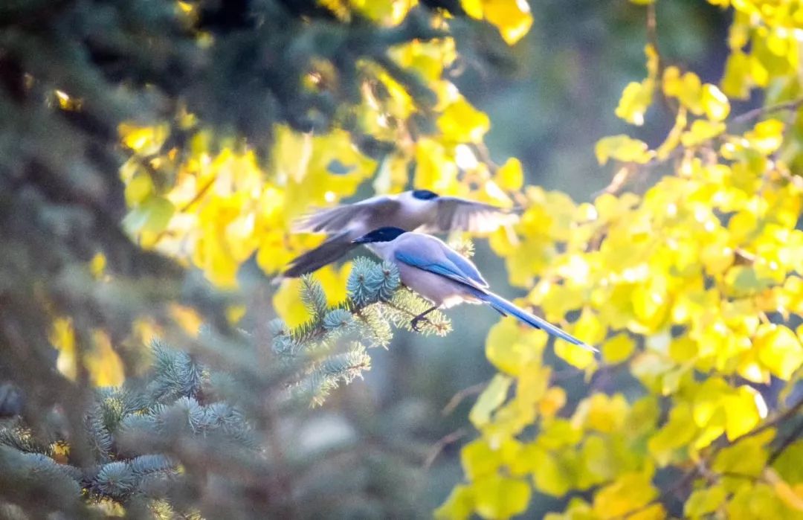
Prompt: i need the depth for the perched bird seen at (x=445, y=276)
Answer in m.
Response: 1.5 metres

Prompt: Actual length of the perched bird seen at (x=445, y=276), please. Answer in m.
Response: 0.3 metres

